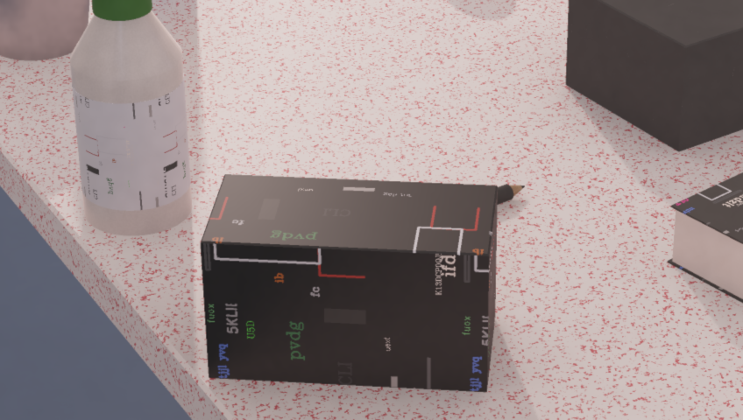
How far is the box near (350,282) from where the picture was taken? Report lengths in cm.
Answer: Around 93.5cm.
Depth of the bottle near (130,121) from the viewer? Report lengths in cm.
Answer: Around 105.2cm.
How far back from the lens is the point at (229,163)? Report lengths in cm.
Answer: Around 115.1cm.
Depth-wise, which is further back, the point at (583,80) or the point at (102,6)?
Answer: The point at (583,80).
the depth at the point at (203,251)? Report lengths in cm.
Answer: Around 93.6cm.
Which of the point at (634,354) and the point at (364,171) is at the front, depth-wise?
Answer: The point at (634,354).
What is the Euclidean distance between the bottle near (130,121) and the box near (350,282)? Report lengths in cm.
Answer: Around 17.8cm.
